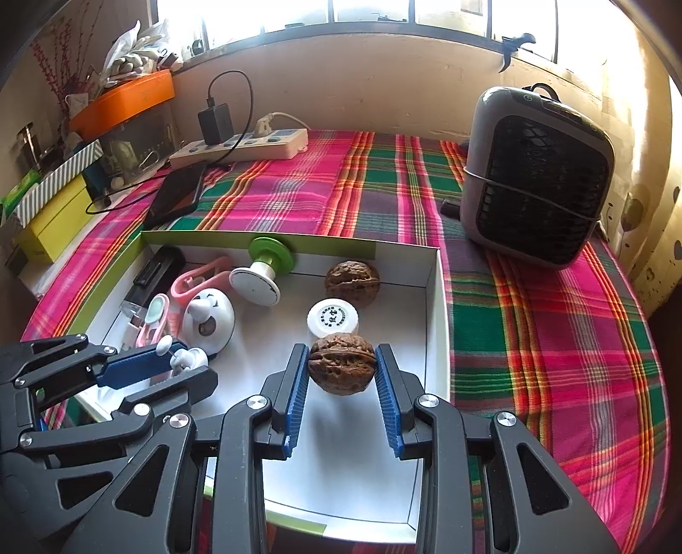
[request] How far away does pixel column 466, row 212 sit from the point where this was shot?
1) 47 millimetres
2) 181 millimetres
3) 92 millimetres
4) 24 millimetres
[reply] 2
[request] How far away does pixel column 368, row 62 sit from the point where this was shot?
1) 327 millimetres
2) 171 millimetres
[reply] 1
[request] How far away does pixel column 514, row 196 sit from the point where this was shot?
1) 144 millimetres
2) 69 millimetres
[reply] 1
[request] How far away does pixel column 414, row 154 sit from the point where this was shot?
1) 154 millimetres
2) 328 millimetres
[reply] 2
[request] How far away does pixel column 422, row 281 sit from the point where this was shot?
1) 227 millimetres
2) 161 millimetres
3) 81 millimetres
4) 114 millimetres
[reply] 2
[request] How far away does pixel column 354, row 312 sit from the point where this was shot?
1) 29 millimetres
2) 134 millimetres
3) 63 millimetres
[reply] 2
